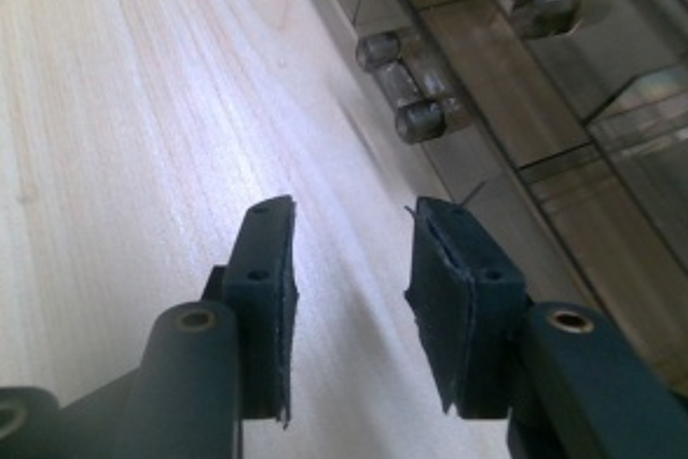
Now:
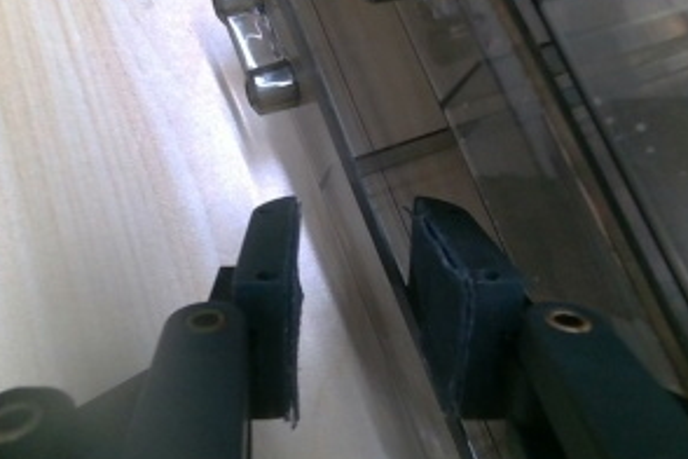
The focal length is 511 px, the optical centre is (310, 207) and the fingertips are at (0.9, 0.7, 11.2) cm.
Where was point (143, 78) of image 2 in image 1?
[286, 122]
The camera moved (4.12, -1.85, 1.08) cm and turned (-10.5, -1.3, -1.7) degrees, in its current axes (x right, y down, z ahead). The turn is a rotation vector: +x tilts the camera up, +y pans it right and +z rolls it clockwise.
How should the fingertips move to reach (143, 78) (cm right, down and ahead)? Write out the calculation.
Same point in image 1: (286, 122)
Lens distortion: small
Without the rotation = (286, 122) rotated by (10.5, 1.3, 1.7) degrees = (301, 21)
Disparity in x = 301 - 143 = 158 px
Pixels from centre = 301 - 310 = -9 px
Depth = (focal length * move right - pixels from centre * move ahead) / disparity = (511 * 4.12 - (-9) * 1.08) / 158 = (2105.32 - (-9.72)) / 158 = 2115.04 / 158 = 13.4 cm
Right of the camera = (x - centre x) * depth / focal length = (143 - 310) * 13.4 / 511 = -4.4 cm
Down from the camera = (y - centre y) * depth / focal length = (78 - 207) * 13.4 / 511 = -3.4 cm
Offset = (right, down, depth) - fingertips = (-4.4, -3.4, 13.4) - (0.9, 0.7, 11.2) = (-5.3, -4.1, 2.2) cm
If I closed now, would that point be between the fingertips? no
